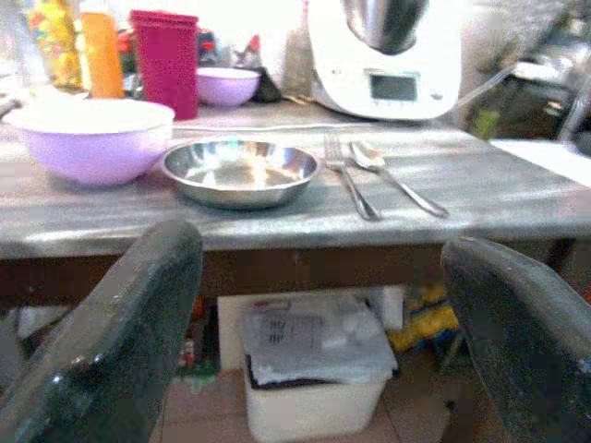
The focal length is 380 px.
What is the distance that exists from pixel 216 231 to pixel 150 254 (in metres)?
0.24

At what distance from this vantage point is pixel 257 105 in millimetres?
768

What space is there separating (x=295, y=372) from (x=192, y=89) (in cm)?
56.6

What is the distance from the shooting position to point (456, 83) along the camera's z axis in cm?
72.7

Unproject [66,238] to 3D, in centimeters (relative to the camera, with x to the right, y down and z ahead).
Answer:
(-17.8, 1.3, 28.4)

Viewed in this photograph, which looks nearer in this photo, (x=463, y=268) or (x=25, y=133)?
(x=463, y=268)

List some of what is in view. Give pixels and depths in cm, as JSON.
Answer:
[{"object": "steel bowl", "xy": [239, 173], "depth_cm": 40.8}]

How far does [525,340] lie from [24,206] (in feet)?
1.25

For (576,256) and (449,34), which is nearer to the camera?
(576,256)

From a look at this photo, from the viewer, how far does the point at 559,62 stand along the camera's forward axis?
77.7 cm

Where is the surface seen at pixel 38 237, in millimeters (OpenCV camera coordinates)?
(-199, 12, 283)

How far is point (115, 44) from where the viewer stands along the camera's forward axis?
0.60 metres

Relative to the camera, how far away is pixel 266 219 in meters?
0.34

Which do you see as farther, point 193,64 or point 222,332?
point 222,332

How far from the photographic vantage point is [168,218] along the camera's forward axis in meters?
0.32

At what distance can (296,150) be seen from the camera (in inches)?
16.41

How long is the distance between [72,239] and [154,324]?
261mm

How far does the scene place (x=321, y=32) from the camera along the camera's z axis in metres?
0.72
